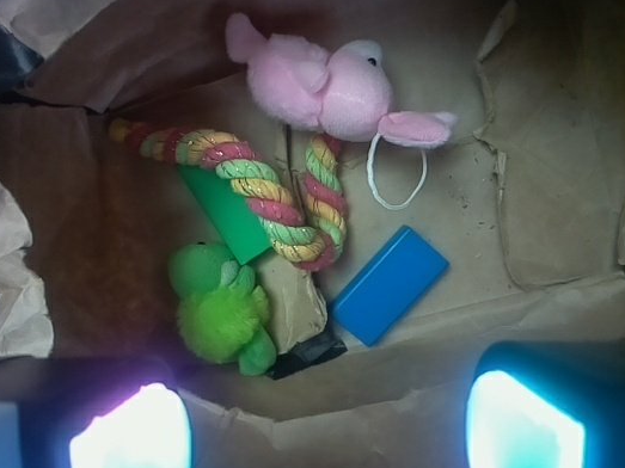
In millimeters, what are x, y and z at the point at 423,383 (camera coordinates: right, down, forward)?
(48, 65, 167)

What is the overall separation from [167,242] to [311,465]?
14.4 centimetres

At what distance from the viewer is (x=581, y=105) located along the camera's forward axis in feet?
0.64

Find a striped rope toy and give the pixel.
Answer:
(264,189)

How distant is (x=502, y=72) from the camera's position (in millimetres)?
190

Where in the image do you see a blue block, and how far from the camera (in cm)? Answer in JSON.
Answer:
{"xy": [388, 285], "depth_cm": 21.0}

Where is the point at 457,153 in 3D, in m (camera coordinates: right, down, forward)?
(0.077, -0.043, 0.210)

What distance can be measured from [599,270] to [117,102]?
271mm

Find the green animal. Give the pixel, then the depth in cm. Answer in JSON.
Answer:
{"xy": [221, 309], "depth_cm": 19.1}

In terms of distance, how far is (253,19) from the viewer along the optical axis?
18.9cm

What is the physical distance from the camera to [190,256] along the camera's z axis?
0.20 metres

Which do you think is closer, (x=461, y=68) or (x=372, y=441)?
(x=372, y=441)

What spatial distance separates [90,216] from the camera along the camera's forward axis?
0.20 metres

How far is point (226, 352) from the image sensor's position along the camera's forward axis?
0.19 meters

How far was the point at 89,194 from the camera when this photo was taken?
0.20 m

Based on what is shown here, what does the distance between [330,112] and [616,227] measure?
6.48 inches

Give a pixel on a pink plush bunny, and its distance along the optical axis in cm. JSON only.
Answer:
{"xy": [331, 84], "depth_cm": 15.7}

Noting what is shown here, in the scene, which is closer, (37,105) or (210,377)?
(37,105)

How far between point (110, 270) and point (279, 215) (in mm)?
108

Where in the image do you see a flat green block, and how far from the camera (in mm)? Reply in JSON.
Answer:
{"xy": [226, 214], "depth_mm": 206}

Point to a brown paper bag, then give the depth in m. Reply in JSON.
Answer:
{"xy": [568, 189], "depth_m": 0.202}

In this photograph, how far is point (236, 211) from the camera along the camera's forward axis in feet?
0.67

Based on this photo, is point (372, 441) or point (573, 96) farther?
point (573, 96)
